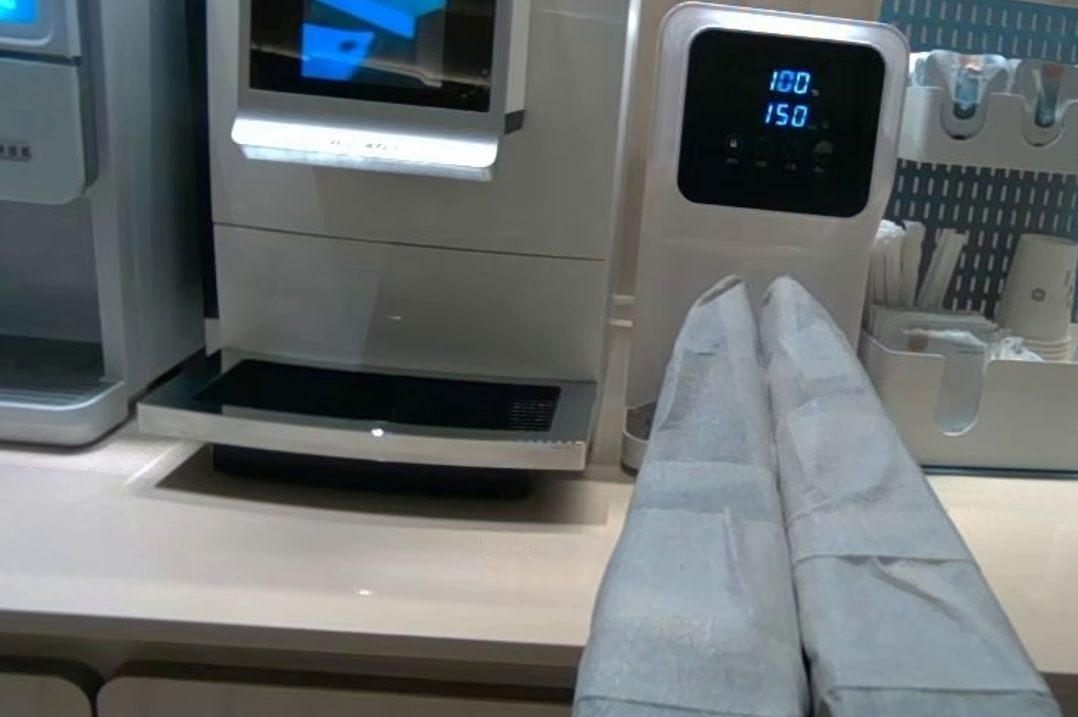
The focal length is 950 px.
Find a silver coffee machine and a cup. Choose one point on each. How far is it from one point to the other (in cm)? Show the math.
Silver coffee machine: at (421, 3), depth ~ 56.1 cm
Cup: at (1042, 274), depth ~ 84.9 cm
Gap across the image ~ 49.8 cm
Depth gap = 84.9 - 56.1 = 28.8 cm
Total distance = sqrt(gap across the image**2 + depth gap**2) = sqrt(49.8**2 + 28.8**2) = 57.5 cm
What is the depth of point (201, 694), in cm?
50.8
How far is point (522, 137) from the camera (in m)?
0.681
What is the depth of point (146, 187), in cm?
69.6
